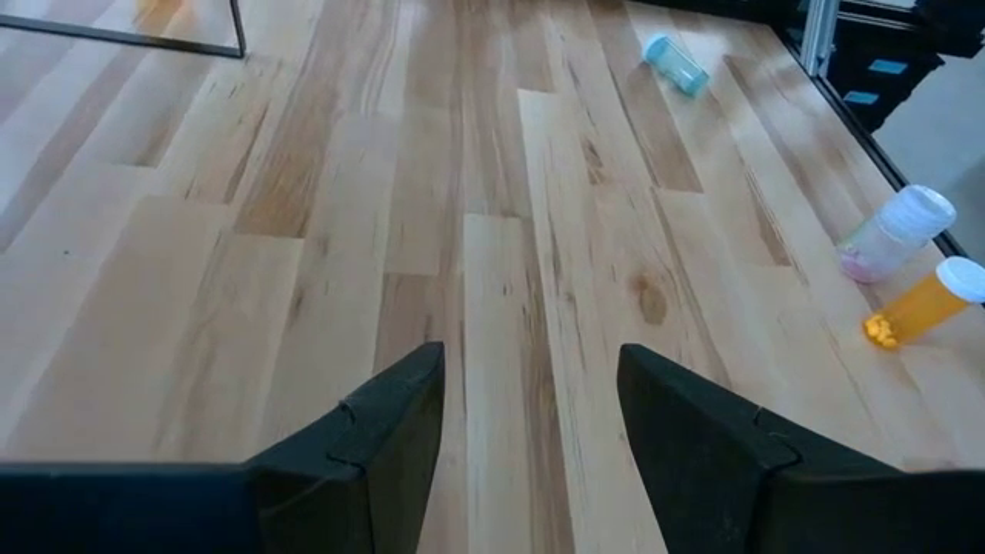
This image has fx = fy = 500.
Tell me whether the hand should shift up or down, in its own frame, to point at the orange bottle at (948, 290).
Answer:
Down.
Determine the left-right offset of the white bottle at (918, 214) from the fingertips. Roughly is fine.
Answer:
Right: 239 mm.
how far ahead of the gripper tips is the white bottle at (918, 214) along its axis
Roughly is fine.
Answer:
Roughly 193 mm.
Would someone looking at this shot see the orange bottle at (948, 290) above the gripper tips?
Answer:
Yep.
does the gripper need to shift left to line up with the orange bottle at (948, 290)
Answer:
Nope.
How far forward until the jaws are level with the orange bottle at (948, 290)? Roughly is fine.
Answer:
Roughly 148 mm.
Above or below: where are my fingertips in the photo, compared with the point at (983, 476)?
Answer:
Above.
